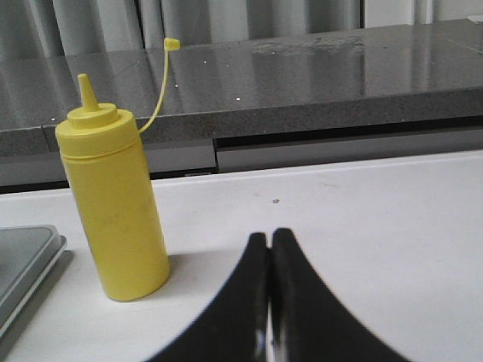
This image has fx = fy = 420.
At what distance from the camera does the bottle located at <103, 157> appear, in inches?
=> approximately 13.0in
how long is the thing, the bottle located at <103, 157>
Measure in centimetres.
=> approximately 20.3cm
